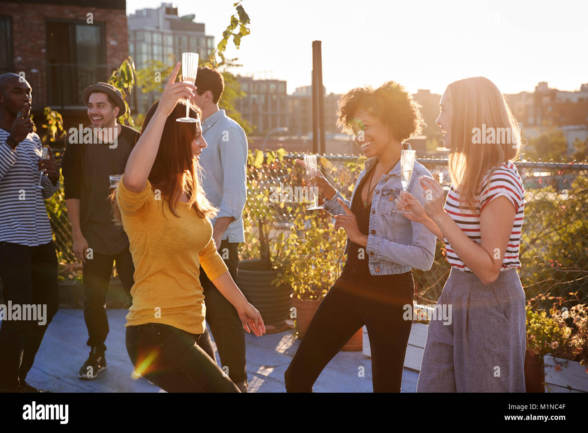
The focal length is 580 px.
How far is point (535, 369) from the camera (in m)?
4.12
